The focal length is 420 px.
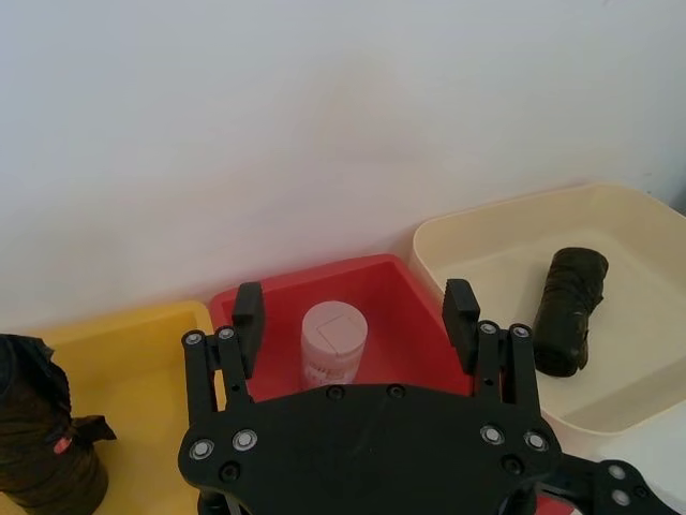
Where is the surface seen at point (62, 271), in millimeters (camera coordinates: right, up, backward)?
(-186, -8, -279)

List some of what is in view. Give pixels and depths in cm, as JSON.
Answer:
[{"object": "garbage bag", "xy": [567, 310], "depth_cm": 45.3}, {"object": "screws", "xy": [244, 438], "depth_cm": 10.3}]

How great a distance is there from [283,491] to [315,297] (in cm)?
31.0

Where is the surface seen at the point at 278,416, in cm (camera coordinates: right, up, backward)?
(-1.6, -4.0, -10.8)

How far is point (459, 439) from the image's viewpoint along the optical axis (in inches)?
4.01

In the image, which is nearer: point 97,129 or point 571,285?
point 97,129

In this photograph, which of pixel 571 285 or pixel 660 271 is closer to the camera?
pixel 571 285

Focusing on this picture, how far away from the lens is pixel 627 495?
4.31 inches

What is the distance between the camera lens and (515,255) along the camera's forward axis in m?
0.560

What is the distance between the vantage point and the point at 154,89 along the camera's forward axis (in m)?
0.244

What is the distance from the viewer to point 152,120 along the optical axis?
0.832ft

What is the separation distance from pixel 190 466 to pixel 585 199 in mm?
629

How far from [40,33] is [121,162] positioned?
2.96 inches

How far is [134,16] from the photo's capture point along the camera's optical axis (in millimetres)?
219

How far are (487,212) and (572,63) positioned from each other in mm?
175

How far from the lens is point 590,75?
455mm

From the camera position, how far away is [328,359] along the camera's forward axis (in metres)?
0.322

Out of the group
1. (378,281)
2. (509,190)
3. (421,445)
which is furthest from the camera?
(509,190)
